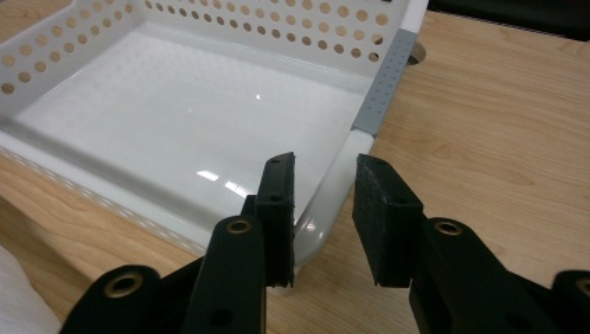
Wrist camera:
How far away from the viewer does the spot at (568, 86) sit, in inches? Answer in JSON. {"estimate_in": 9.9}
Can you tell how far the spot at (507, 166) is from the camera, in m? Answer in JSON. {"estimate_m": 0.207}
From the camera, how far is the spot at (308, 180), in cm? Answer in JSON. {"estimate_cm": 20.7}
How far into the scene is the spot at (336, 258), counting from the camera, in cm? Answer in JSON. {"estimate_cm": 17.4}
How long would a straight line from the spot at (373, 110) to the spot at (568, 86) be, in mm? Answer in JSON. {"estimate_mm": 226}
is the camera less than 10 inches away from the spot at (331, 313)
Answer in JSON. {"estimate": true}
